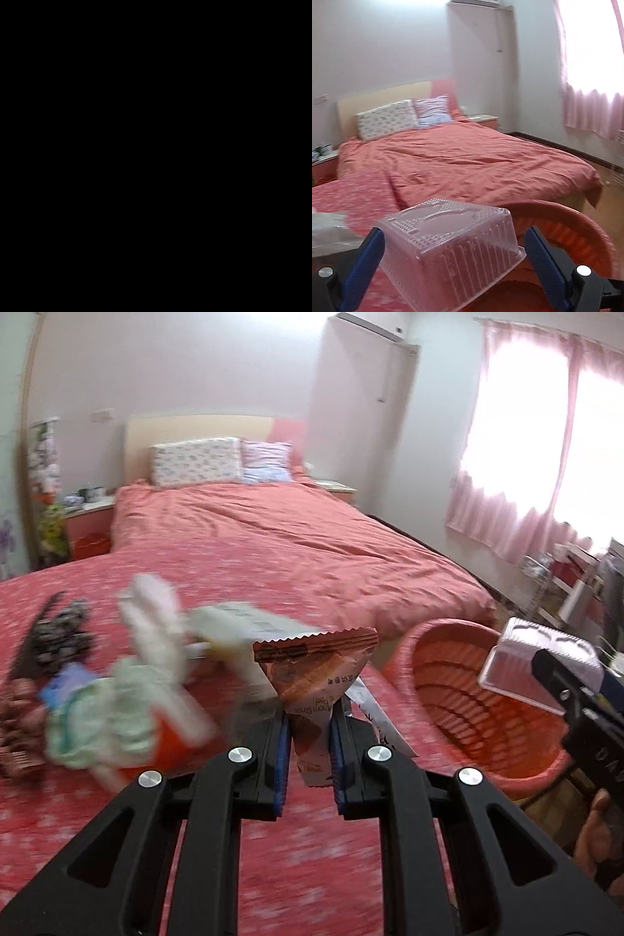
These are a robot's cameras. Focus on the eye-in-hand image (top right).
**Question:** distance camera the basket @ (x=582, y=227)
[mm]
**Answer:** 290

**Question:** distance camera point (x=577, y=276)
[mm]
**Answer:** 60

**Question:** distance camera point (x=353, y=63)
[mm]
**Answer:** 1998

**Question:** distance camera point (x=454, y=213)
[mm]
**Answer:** 116

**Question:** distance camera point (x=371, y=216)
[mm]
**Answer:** 333

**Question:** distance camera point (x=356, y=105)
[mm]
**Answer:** 2069

